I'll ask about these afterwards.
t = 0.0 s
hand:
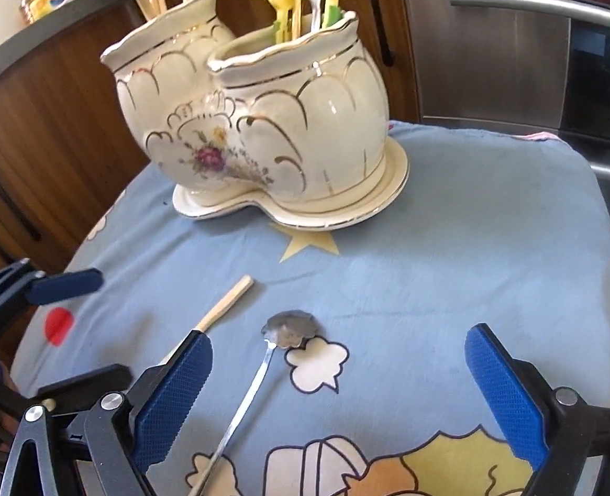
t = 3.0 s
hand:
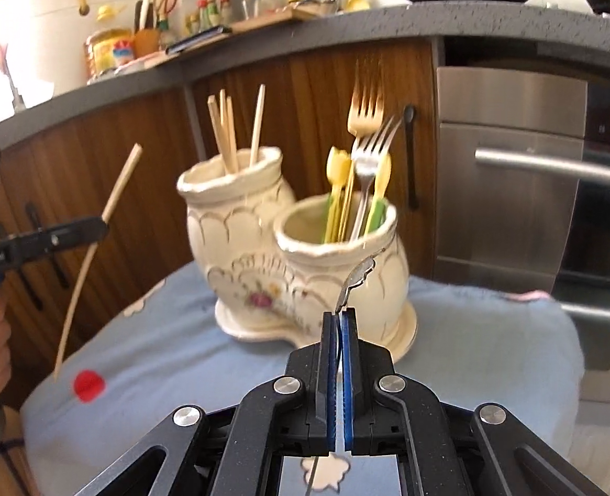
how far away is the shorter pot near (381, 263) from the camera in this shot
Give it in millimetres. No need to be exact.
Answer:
187 mm
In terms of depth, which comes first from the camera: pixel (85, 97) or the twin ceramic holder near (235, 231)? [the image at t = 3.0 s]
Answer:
the twin ceramic holder near (235, 231)
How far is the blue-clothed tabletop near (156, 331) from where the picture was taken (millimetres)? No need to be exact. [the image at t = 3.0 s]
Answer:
304 mm
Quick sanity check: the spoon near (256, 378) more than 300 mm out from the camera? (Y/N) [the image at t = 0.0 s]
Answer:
N
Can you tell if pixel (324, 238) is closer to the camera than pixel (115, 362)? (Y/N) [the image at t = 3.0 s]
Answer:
Y
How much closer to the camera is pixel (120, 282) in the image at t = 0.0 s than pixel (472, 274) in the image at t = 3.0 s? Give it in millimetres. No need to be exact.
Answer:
228 mm
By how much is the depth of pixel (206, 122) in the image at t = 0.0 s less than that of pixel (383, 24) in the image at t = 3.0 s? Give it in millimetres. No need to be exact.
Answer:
155 mm
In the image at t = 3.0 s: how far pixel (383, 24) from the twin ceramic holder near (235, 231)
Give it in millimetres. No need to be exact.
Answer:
311 mm
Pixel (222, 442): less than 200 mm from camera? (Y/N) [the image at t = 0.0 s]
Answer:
Y
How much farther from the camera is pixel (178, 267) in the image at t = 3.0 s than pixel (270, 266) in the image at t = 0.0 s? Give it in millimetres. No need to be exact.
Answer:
444 mm
